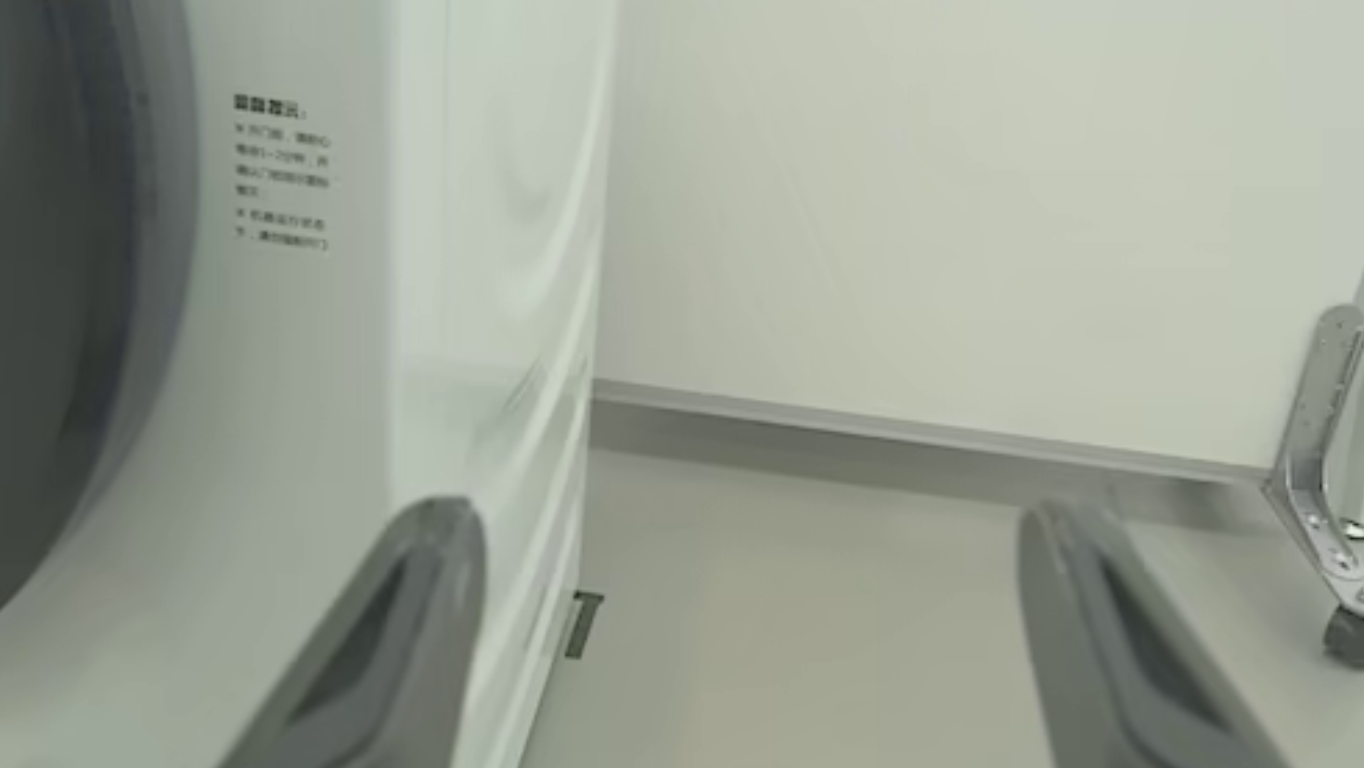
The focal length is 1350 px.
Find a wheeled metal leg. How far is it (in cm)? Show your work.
Pixel: (1359, 630)
Edge pixels: (1308, 352), (1345, 664)
Span in the image = √((1345 - 1308)² + (664 - 352)²) = 314 px
Physical span ≈ 25.8 cm
Depth = focal length × physical span / span in the image = 1350 × 25.8 / 314 = 110.9 cm
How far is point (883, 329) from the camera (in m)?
1.106
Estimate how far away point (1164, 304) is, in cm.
108.1
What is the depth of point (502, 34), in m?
0.490
